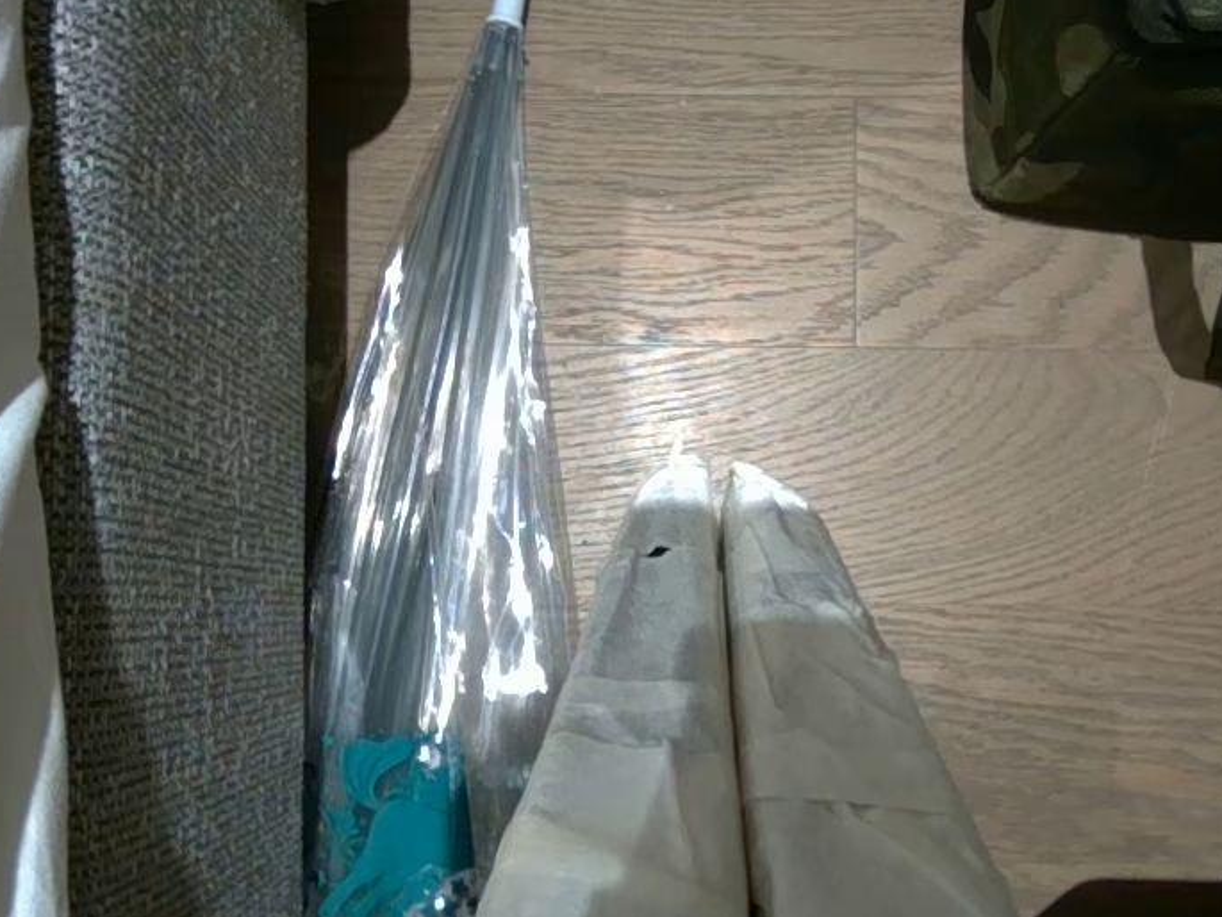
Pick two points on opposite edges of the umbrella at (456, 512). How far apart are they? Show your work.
Actual size ~ 11.2 cm
Edge pixels: (327, 509), (561, 515)
Size in pixels = sqrt((561 - 327)**2 + (515 - 509)**2) = 234 px
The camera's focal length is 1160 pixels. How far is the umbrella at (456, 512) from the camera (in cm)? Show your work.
Distance from the camera = focal length * actual size / size in pixels = 1160 * 11.2 / 234 = 55.5 cm
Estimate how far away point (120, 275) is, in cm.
30.0
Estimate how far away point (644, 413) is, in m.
0.594
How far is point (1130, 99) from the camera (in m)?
0.447
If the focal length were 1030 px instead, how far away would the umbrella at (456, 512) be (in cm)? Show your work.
Distance from the camera = focal length * actual size / size in pixels = 1030 * 11.2 / 234 = 49.3 cm
